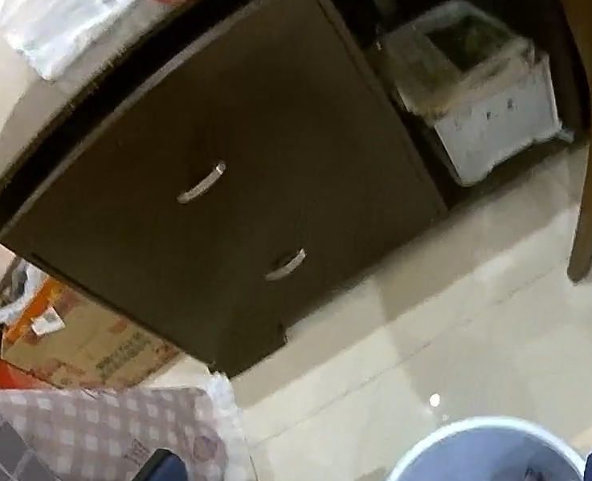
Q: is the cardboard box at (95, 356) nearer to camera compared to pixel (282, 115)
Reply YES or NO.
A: NO
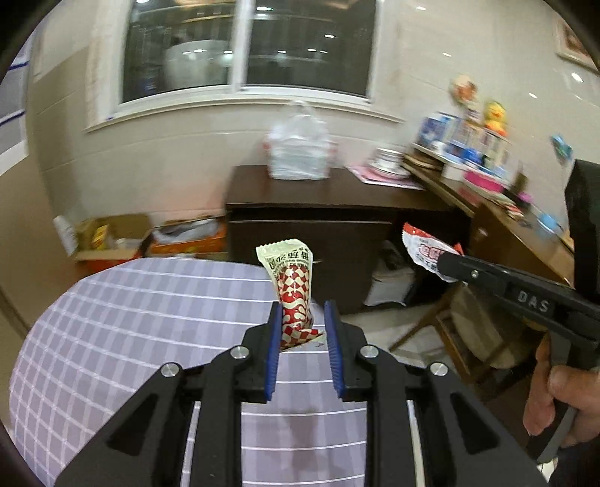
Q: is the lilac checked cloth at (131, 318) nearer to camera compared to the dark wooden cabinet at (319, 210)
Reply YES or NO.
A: YES
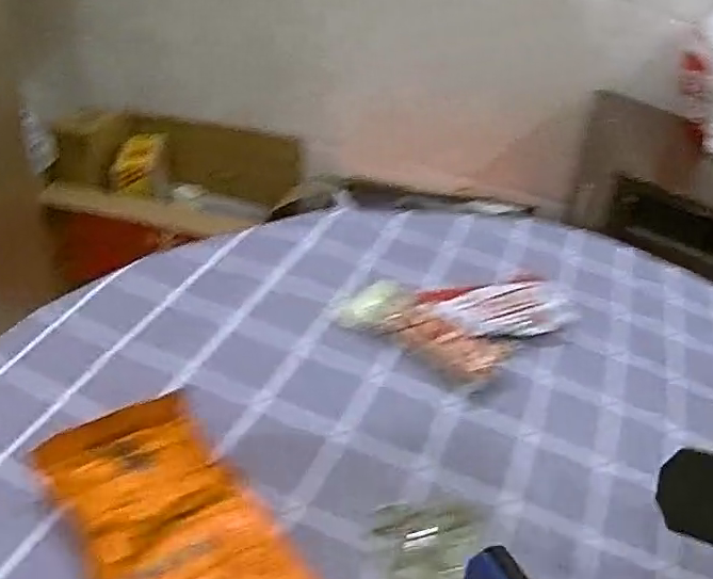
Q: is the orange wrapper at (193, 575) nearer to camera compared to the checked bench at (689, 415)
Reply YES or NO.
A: YES
